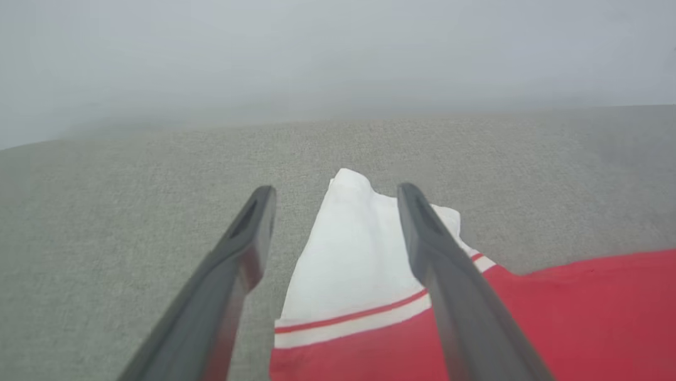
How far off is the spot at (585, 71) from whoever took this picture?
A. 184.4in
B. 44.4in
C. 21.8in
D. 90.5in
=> C. 21.8in
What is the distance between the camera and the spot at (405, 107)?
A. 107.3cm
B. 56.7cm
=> B. 56.7cm
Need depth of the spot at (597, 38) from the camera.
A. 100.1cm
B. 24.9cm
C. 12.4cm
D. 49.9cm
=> D. 49.9cm
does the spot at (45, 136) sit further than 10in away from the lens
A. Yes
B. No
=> A. Yes
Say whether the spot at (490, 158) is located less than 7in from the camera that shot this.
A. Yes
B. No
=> B. No
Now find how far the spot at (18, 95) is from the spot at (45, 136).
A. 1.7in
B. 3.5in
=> B. 3.5in
